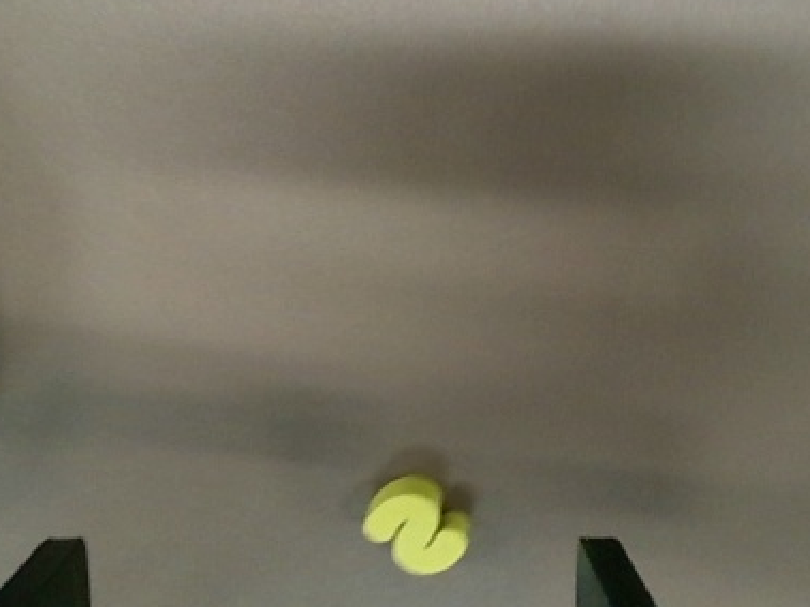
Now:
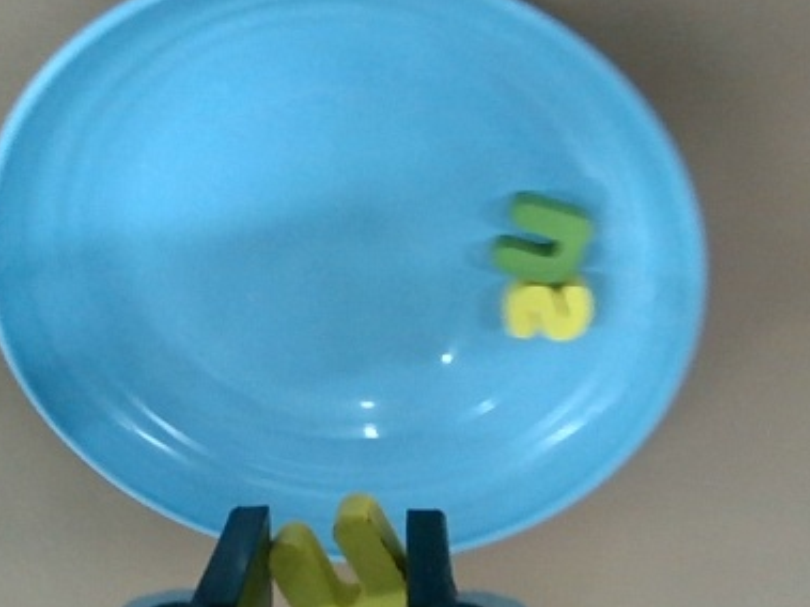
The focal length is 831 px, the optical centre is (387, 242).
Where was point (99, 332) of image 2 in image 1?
out of view
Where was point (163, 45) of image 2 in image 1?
out of view
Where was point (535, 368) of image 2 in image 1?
out of view
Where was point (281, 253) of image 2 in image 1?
out of view
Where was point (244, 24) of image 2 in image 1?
out of view
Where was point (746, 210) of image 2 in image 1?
[49, 269]
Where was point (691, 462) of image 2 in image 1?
hidden
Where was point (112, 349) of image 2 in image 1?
out of view
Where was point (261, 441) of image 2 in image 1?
out of view
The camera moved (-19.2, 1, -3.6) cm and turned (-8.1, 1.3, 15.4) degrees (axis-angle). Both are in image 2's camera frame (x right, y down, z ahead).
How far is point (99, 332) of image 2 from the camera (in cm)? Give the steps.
Match in image 1: out of view, so can't triangulate
Depth by eye ≈ 25.4 cm
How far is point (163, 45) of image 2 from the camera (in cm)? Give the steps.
Match in image 1: out of view, so can't triangulate
Depth by eye ≈ 20.7 cm
